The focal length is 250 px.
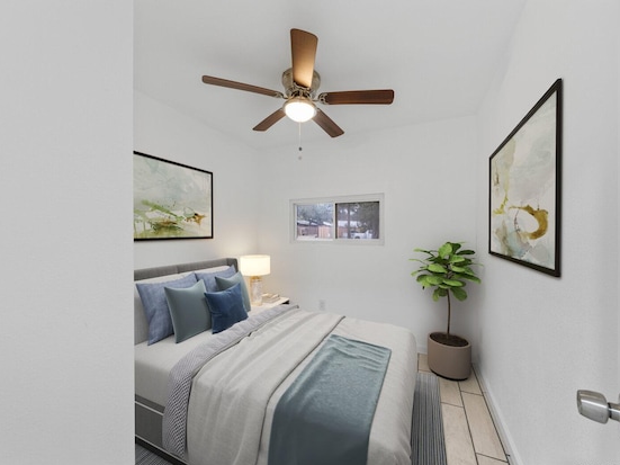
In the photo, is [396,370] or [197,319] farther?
[197,319]

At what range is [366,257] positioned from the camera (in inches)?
124

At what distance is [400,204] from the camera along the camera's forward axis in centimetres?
297

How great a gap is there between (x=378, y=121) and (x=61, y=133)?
9.32 feet

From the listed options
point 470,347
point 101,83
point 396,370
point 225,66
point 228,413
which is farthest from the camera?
point 470,347

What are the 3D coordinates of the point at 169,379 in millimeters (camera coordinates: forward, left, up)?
(1497, 825, -865)

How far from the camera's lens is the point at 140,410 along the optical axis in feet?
5.24

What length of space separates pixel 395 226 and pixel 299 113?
1797mm

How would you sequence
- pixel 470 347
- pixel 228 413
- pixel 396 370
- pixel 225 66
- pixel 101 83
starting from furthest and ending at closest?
pixel 470 347, pixel 225 66, pixel 396 370, pixel 228 413, pixel 101 83

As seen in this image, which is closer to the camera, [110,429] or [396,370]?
[110,429]

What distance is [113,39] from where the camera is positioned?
0.56 metres

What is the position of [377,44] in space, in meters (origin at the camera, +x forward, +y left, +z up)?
(1.64, -0.44, 1.23)

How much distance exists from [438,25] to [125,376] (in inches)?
85.4

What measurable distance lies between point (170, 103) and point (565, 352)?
3.29 metres

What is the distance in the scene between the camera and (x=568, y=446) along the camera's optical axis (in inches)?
39.3

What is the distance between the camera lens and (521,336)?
145cm

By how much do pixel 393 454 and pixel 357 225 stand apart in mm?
2466

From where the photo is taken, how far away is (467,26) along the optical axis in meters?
1.50

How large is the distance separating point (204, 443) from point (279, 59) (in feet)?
7.82

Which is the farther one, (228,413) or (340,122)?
(340,122)

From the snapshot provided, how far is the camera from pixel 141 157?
228 centimetres

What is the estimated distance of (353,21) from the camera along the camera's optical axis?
1476 mm

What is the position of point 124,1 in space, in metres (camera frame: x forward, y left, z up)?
(0.59, 0.43, 0.53)
